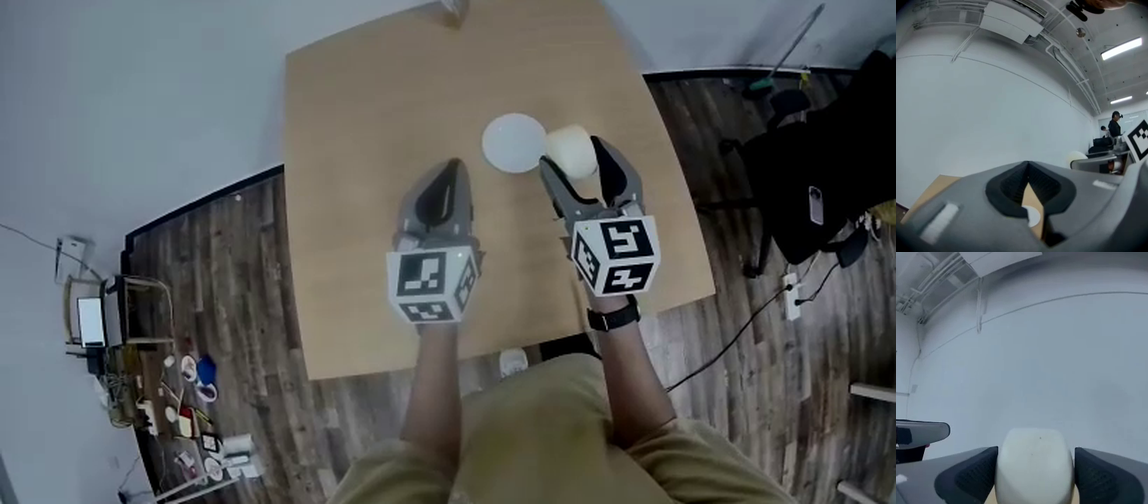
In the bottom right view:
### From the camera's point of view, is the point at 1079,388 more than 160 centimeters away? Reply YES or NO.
NO.

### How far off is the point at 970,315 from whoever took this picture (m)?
Somewhere near 1.422 meters.

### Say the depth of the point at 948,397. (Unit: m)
Approximately 1.229 meters.

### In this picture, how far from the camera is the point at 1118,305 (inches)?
About 28.2 inches.

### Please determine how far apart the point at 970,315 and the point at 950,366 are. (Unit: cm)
Estimated: 71.0 centimeters.

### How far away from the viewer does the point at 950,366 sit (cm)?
Roughly 133.0 centimeters from the viewpoint.

